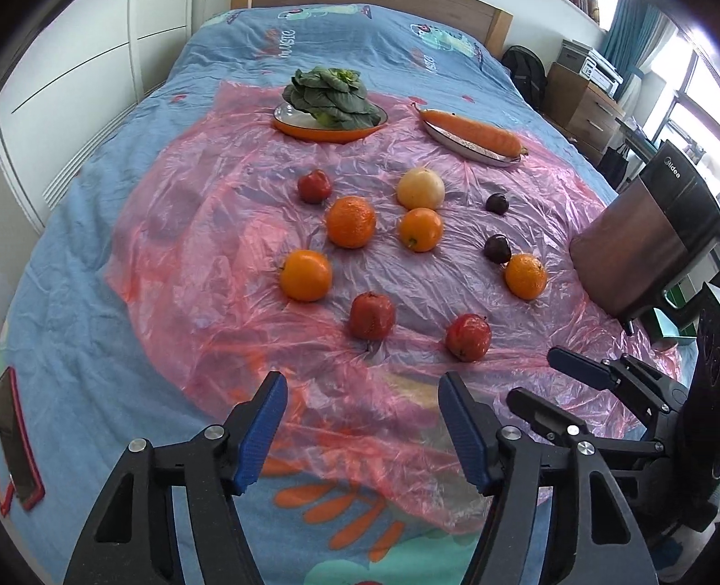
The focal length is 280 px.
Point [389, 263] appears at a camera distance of 22.9 cm.
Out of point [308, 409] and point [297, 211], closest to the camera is point [308, 409].
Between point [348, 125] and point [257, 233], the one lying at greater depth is point [348, 125].
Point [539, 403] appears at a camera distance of 11.7 cm.
